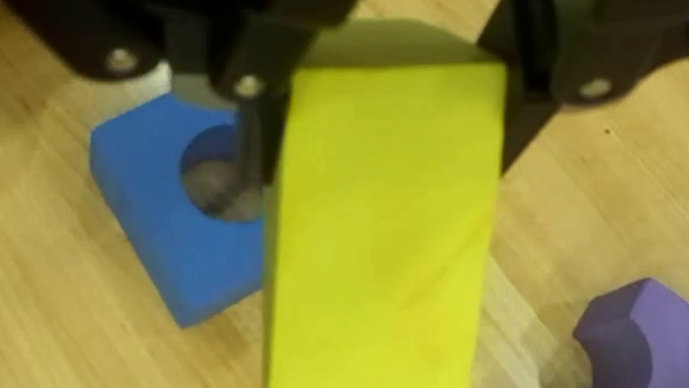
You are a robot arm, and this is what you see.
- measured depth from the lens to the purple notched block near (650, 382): 28 cm
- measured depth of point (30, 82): 29 cm
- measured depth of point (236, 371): 27 cm
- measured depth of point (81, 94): 29 cm
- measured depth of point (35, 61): 29 cm
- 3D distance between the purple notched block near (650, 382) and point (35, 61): 23 cm
